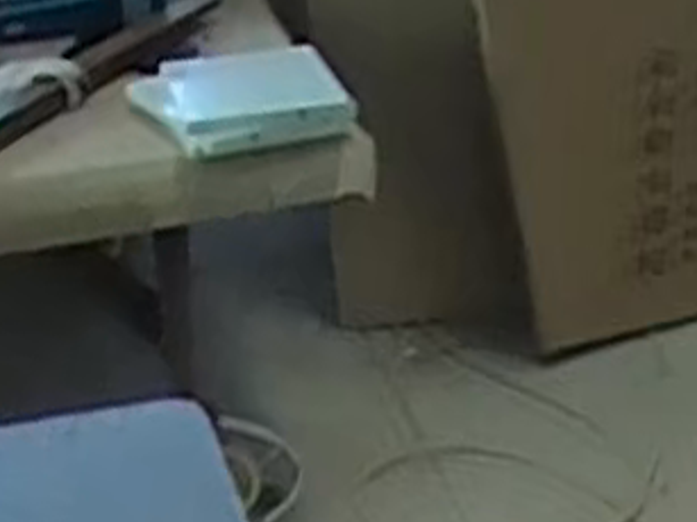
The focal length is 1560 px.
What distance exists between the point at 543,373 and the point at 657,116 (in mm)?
513

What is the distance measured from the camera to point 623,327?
2.623m

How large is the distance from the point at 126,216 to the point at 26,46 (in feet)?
1.664

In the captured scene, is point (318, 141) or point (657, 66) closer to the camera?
point (318, 141)

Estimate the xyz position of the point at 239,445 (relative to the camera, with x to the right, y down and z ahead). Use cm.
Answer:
(-15.4, 26.2, 220.8)

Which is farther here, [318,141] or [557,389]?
[557,389]

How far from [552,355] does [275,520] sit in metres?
0.654

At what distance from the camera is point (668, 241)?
2.679 meters

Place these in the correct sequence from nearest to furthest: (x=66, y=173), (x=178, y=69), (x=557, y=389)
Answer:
1. (x=66, y=173)
2. (x=178, y=69)
3. (x=557, y=389)

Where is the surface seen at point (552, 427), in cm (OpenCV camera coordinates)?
(30.8, 25.2, 237.8)

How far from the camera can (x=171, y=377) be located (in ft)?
6.832

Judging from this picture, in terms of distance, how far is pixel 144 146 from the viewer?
1911mm

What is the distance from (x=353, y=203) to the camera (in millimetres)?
1998

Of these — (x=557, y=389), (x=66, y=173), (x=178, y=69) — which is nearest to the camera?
(x=66, y=173)

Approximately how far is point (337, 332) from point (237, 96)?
2.416 ft

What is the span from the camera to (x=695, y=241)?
2.633m

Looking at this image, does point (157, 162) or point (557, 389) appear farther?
point (557, 389)

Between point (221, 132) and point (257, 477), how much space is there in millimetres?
541

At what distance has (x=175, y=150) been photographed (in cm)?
187.5

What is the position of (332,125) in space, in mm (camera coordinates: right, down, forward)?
(-20, -169, 1942)

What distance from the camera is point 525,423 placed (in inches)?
94.14

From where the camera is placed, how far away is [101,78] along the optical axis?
2.067m

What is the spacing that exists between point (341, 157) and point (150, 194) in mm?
308
